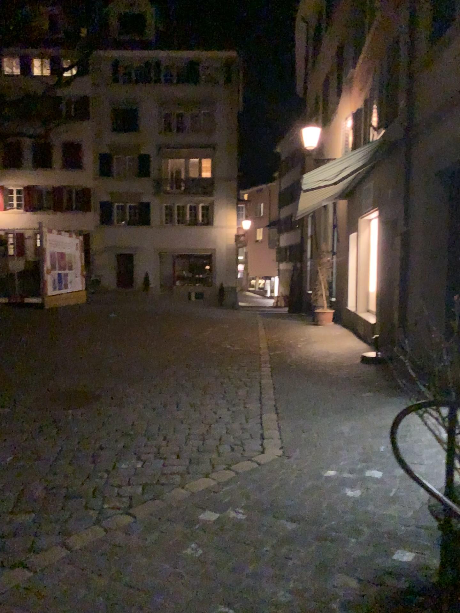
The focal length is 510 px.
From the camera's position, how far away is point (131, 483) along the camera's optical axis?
3.31m

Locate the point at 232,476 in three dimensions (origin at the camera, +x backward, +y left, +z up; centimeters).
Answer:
(-339, -2, -118)

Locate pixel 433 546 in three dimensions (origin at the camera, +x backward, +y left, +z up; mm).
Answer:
(-2475, -1000, -1204)

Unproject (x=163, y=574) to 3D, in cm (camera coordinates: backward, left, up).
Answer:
(-235, 31, -128)

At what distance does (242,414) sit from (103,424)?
1.26 metres

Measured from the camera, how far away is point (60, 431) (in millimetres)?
4273

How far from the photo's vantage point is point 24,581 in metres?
2.34

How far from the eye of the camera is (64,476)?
3.44 m

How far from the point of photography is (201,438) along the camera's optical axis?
4.11 m

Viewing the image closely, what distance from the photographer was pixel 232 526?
2.75m

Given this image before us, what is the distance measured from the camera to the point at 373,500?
9.75ft

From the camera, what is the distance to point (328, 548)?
252 centimetres

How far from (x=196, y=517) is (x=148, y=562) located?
0.47 m

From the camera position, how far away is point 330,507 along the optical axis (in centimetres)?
291
